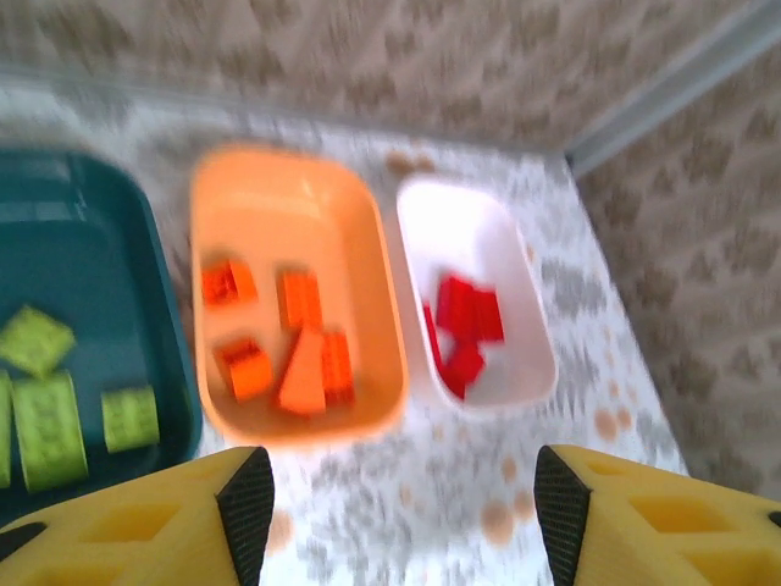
**Question:** Where should a highlight box go to cover the green brick near (x=131, y=426), left or right? Return JSON.
**Answer:** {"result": "left"}

**Question:** If a tool sits on the right side of the green brick near (x=131, y=426) in the camera's view and pushes it sideways, will the green brick near (x=131, y=426) move away from the gripper? Return JSON.
**Answer:** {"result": "yes"}

